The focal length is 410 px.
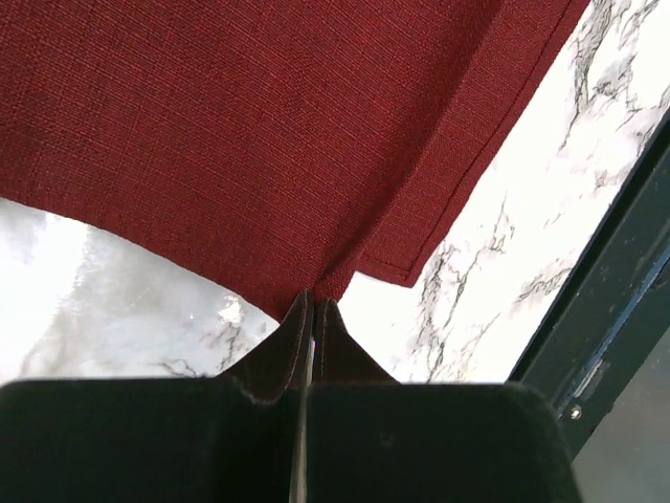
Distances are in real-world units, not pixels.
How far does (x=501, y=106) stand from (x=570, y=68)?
0.043 metres

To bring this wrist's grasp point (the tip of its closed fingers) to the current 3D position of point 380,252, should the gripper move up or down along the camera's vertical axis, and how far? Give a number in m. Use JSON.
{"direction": "up", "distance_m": 0.021}

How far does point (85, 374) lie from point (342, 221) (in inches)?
4.84

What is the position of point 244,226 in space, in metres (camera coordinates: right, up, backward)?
(-0.037, 0.012, -0.162)

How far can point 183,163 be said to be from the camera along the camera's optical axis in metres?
0.146

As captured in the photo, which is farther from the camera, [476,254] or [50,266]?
[476,254]

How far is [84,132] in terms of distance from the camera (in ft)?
0.437

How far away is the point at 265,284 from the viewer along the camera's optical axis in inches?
6.82

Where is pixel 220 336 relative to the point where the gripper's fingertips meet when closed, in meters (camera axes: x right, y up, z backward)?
(-0.046, -0.017, -0.032)

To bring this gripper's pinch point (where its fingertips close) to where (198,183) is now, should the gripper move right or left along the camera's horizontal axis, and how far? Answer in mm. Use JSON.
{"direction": "left", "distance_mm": 45}

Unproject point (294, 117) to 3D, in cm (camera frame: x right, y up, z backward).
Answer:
(-1.6, 5.2, -15.3)

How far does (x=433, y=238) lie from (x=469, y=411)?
0.172m

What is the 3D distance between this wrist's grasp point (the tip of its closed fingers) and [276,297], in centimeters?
3.4

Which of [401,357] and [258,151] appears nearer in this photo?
[258,151]

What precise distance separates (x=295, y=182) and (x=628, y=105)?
0.186 metres

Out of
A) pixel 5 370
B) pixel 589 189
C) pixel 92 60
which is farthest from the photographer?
pixel 589 189

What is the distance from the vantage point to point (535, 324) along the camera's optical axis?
26.3 centimetres

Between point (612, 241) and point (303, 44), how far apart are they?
0.230 meters

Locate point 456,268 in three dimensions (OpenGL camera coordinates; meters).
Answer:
(0.063, -0.007, -0.217)

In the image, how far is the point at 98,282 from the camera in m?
0.153

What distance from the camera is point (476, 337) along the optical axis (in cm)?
24.7

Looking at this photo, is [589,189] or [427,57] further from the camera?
[589,189]

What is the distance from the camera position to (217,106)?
143 mm

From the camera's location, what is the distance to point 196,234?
157 mm

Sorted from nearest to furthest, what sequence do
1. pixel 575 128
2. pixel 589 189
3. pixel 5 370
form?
pixel 5 370 < pixel 575 128 < pixel 589 189

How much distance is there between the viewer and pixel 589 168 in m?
0.223
